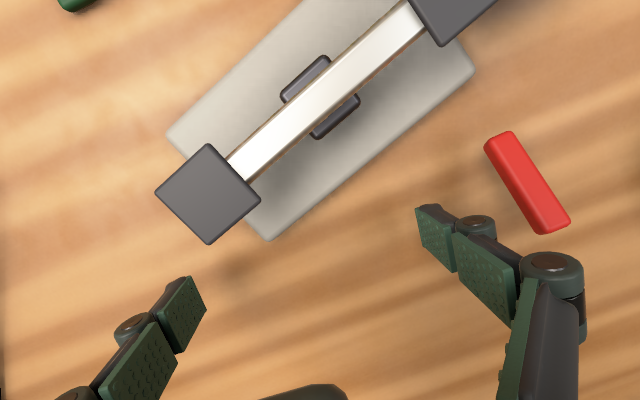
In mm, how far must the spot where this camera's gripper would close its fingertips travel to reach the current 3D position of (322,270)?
38

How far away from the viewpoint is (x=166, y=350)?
0.13 m

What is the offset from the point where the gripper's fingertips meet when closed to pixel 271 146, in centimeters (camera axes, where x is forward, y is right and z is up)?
(-3.9, -1.4, 5.8)

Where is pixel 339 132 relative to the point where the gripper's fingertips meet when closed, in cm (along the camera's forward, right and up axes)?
(0.3, 1.8, 7.4)

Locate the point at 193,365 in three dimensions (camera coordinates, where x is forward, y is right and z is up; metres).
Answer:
(0.220, -0.093, -0.121)

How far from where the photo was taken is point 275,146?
5.11 inches

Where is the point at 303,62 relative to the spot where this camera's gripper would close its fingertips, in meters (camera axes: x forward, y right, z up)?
(-0.007, -0.002, 0.109)

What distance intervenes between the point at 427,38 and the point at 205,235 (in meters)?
0.15

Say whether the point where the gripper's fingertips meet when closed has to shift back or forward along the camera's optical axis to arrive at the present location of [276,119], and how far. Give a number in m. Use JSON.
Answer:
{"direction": "back", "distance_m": 0.041}

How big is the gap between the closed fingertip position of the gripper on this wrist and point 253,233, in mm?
48

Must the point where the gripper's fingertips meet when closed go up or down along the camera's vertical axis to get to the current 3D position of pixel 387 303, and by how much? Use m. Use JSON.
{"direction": "down", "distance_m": 0.037}

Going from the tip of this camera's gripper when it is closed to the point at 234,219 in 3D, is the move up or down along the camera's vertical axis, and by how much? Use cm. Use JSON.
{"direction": "up", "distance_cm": 2.7}

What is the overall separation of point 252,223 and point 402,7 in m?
0.13

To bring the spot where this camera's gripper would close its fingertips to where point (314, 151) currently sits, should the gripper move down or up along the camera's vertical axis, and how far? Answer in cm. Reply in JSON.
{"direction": "up", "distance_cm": 6.3}

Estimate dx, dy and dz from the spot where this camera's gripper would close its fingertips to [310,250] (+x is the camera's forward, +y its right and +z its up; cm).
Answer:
(3.1, 0.0, 0.2)

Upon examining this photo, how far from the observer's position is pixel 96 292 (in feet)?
0.67

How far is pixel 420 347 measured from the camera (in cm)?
22.1

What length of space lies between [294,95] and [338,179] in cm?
6.4

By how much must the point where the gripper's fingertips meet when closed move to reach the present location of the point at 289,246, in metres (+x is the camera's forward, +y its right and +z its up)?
(0.030, -0.014, 0.005)

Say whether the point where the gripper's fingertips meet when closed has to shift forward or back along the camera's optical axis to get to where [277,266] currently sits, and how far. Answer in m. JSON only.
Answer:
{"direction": "forward", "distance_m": 0.033}
